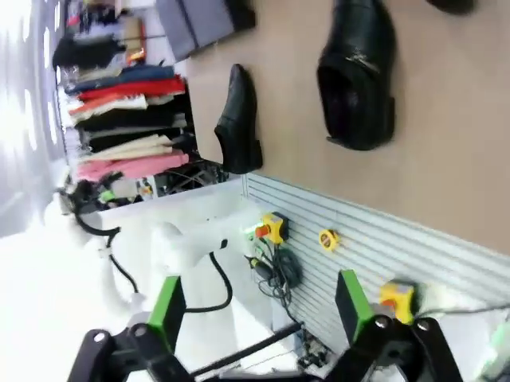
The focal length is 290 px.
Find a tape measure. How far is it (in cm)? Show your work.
Pixel: (328, 238)
Edge pixels: (329, 229), (329, 251)
Apparent size = 251 - 229 = 22 px
Real size ~ 5.9 cm
Distance = focal length * real size / apparent size = 290 * 5.9 / 22 = 77.8 cm
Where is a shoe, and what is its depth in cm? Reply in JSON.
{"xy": [356, 60], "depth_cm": 31.9}
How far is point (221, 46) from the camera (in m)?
0.745
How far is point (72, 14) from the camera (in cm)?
487.0
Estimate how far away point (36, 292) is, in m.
1.488
